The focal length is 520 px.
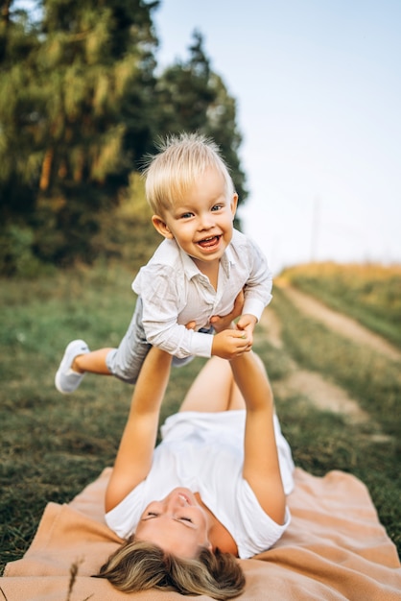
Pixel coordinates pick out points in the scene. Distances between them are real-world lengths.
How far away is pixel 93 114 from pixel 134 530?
45.3 feet

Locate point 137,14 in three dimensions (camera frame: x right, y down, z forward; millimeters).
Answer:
(-1909, -8668, 15734)

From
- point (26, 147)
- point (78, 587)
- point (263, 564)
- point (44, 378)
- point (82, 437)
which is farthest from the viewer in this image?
point (26, 147)

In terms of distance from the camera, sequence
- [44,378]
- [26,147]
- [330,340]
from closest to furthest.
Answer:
[44,378]
[330,340]
[26,147]

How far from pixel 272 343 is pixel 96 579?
27.9 feet

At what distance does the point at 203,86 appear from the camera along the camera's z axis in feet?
71.6

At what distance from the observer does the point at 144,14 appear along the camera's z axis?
16344 mm

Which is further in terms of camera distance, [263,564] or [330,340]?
[330,340]

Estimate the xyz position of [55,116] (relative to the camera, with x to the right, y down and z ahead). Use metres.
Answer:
(-3.79, -4.78, 13.49)

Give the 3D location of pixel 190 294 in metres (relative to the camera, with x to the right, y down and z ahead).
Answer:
(-0.05, -0.03, 2.32)

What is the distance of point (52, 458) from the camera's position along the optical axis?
3.82 m

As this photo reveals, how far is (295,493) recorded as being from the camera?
11.6 feet

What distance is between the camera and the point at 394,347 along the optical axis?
10633mm

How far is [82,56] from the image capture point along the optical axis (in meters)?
14.3

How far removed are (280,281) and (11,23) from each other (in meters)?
18.4

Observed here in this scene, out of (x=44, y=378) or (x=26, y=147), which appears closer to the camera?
(x=44, y=378)

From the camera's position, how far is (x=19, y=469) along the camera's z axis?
3.58 metres

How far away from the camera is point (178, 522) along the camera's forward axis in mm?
2416

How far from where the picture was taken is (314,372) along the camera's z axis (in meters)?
7.97

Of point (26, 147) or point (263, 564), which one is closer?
point (263, 564)

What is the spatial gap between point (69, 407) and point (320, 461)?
2419 mm

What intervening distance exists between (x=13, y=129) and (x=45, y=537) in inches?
486

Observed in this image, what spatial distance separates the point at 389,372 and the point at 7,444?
569 centimetres
